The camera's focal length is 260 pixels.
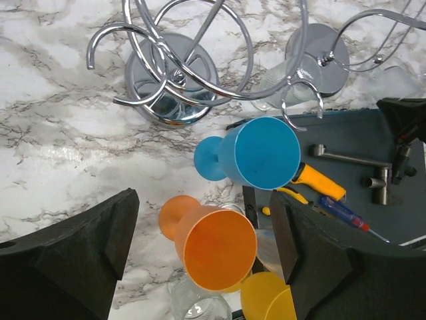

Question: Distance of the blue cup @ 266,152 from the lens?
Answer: 34.6 centimeters

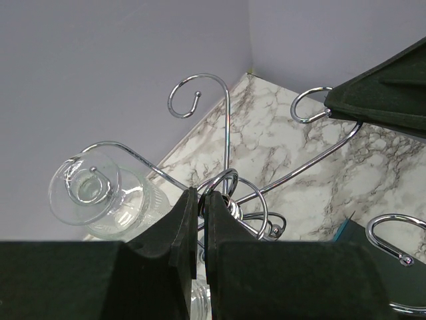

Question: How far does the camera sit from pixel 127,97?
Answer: 46.5 centimeters

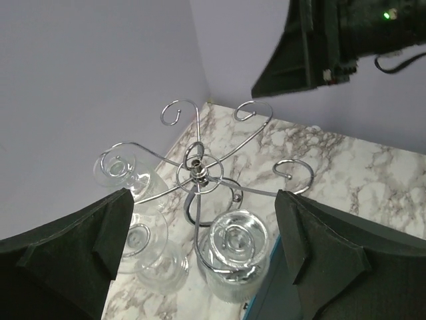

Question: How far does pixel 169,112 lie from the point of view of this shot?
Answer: 74.5 centimeters

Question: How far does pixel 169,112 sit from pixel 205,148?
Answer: 14.7 centimeters

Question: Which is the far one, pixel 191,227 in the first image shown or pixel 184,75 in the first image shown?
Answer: pixel 184,75 in the first image shown

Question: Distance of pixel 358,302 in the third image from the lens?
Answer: 6.6 centimeters

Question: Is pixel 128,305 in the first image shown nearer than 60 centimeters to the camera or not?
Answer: yes

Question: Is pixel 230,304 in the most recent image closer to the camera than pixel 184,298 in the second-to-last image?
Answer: no

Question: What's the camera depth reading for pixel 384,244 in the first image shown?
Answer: 7.4 centimeters

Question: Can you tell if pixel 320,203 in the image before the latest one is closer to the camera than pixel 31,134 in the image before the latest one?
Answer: no

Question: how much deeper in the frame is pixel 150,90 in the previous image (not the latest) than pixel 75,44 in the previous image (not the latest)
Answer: 14.2 centimeters

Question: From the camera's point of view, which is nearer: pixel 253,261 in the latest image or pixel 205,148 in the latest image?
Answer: pixel 253,261 in the latest image

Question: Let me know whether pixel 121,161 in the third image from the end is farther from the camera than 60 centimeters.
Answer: no

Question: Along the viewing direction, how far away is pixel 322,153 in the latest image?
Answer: 68.7 centimeters

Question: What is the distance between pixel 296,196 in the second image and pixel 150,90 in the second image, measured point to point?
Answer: 35.0 centimeters

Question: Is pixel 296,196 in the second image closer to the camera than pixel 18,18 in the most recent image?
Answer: no

